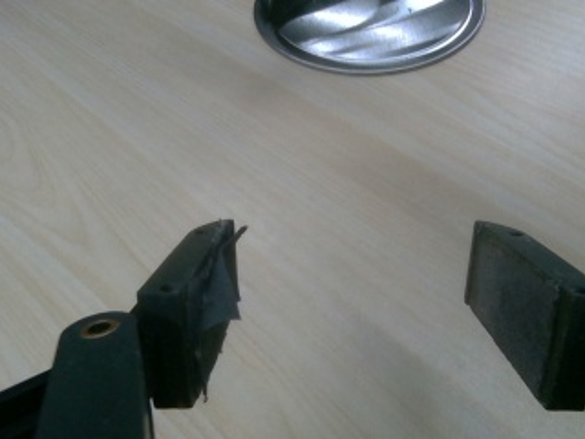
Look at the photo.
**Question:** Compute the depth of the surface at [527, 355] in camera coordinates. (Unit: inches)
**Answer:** 2.9 in

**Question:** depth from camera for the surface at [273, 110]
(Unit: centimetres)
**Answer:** 21.4 cm

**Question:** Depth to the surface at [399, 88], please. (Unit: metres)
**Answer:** 0.213 m

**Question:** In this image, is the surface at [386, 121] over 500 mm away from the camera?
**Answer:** no

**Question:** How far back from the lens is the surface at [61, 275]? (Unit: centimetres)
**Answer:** 17.7 cm

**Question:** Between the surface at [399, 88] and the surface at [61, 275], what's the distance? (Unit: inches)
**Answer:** 7.4 in

